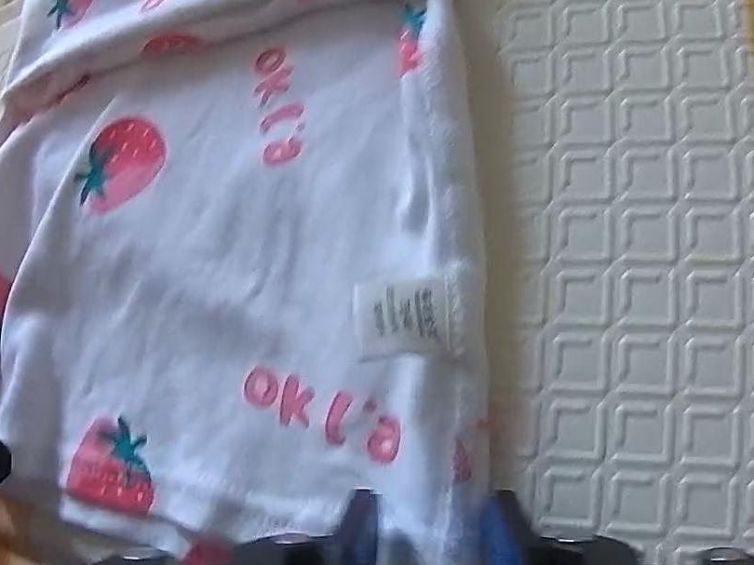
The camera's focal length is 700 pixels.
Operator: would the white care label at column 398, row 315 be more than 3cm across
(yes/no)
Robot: No
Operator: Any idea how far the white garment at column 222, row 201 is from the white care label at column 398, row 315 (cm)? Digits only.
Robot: 8.2
